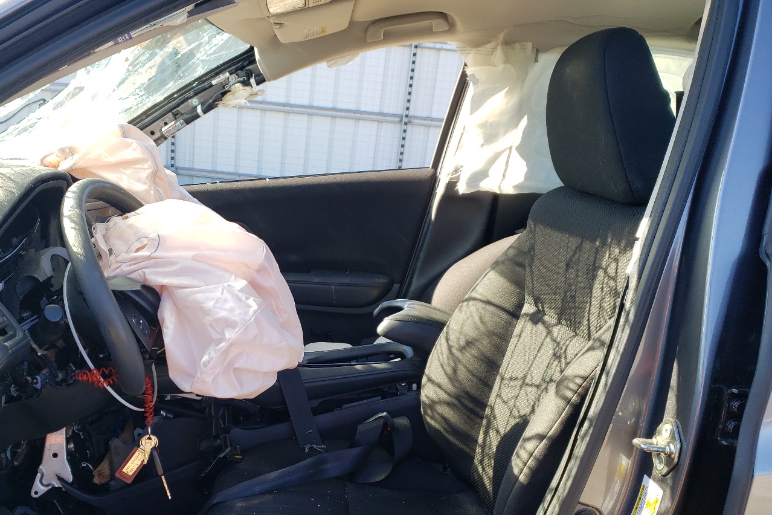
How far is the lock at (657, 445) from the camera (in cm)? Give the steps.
Opposite edges: (635, 447), (676, 421)
Physical size ≈ 5.5 cm
Size in the image = √((676 − 635)² + (447 − 421)²) = 49 px
Focal length ≈ 730 px
Depth = focal length × physical size / size in the image = 730 × 5.5 / 49 = 81.9 cm
